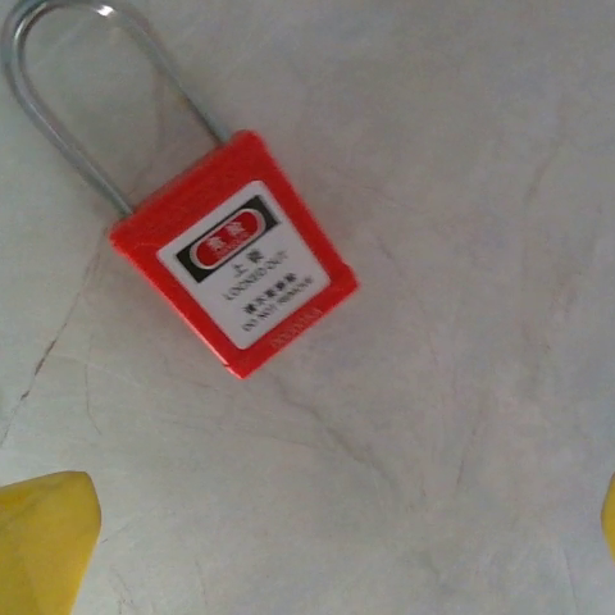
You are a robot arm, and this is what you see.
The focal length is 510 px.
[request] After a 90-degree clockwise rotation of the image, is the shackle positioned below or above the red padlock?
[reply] Above
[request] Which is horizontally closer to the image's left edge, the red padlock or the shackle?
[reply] The shackle
